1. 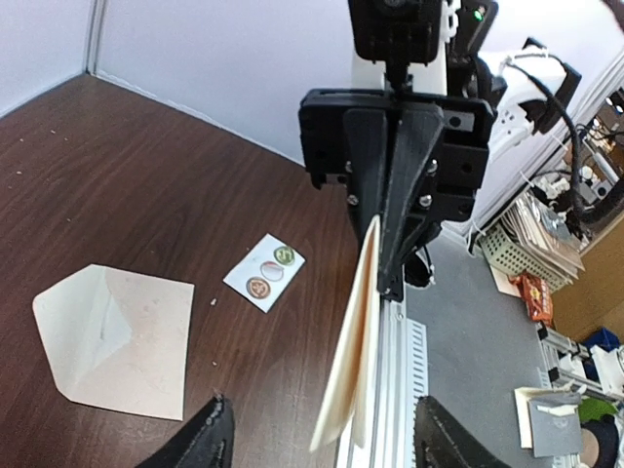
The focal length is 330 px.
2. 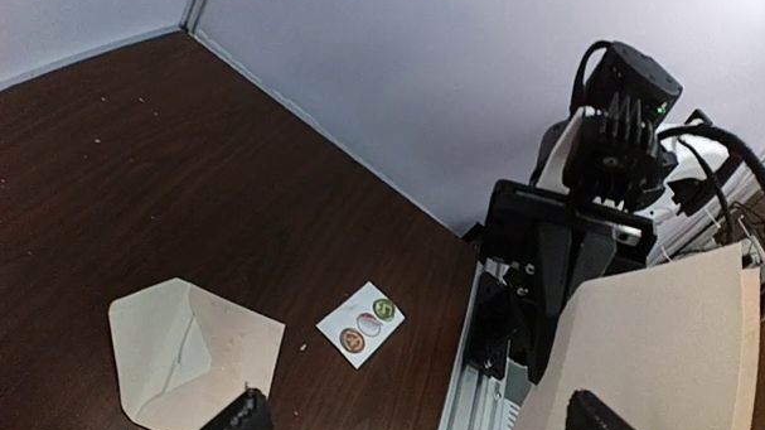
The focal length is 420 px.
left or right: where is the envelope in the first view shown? Left.
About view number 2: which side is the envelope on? Left.
